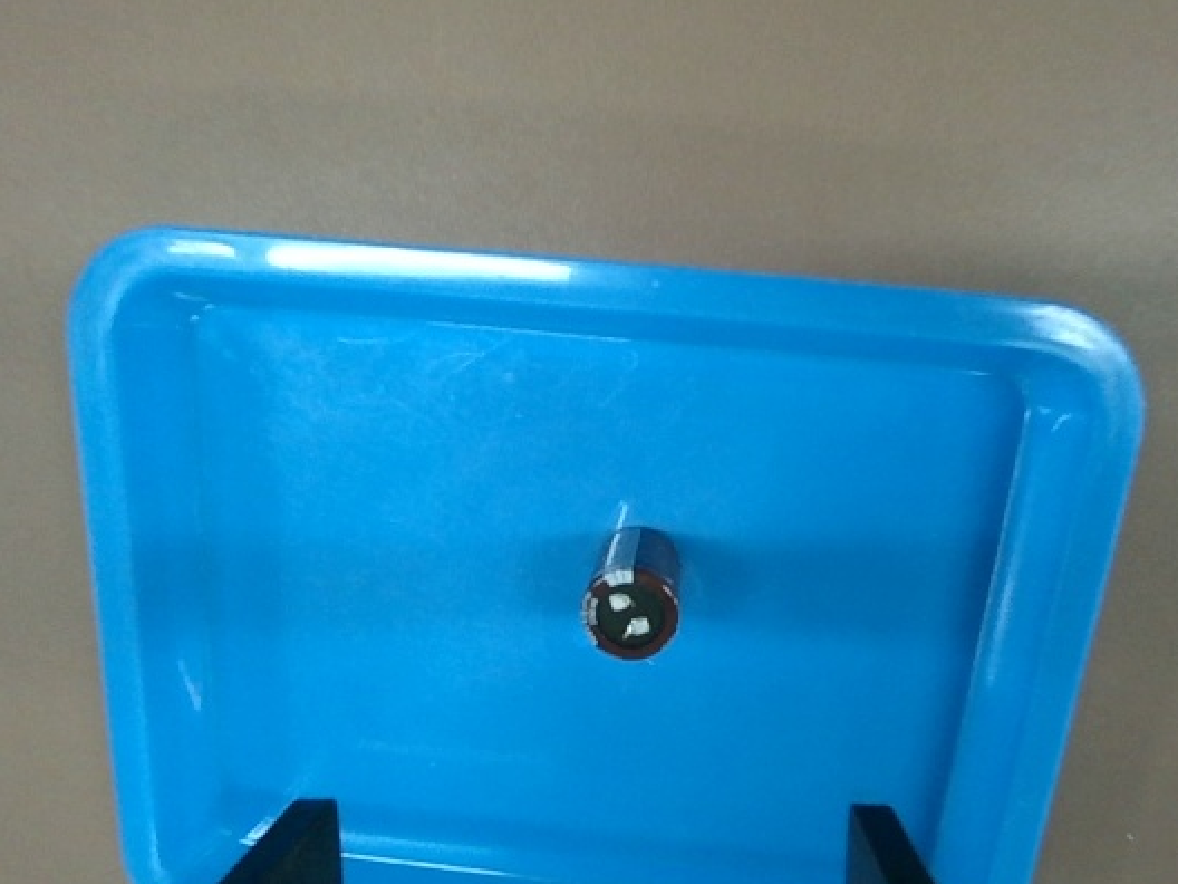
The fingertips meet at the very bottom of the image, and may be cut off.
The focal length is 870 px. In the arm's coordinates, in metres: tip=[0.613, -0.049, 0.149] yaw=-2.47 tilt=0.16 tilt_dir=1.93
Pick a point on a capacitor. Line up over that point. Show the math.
Capacitor: pixel (634, 599)
Where the gripper would land: (630, 644)
Error right in the picture ≈ 0.001 m
Error up in the picture ≈ 0.014 m
Picture right, in the arm's axes = (cos(yaw), sin(yaw)) = (cos(-2.47), sin(-2.47)) = (-0.783, -0.622)
Picture up, in the arm's axes = (-sin(yaw), cos(yaw)) = (0.622, -0.783)
Move = error right × picture right + error up × picture up = 0.001 × (-0.783, -0.622) + 0.014 × (0.622, -0.783) = (0.008, -0.012) m
Target = tip + move = (0.613, -0.049) + (0.008, -0.012) = (0.621, -0.061) m
Distance to move = √(0.008² + (-0.012)²) = 0.014 m
Lined up before the move (within 0.02 m)? 0.014 < 0.02, so yes
